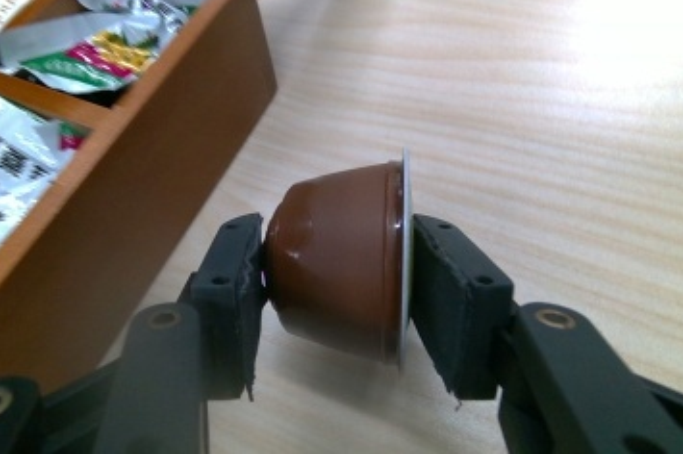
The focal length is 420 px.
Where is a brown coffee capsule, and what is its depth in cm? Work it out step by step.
Location: (337, 226)
Edge pixels: (336, 174), (336, 347)
Apparent size = 347 - 174 = 173 px
True size ~ 3.8 cm
Depth = focal length * true size / apparent size = 420 * 3.8 / 173 = 9.2 cm
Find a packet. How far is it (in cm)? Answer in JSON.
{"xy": [10, 151], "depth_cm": 12.0}
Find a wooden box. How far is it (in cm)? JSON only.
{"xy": [31, 324], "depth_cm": 10.3}
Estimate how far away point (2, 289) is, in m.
0.092
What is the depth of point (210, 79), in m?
0.134
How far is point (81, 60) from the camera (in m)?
0.129
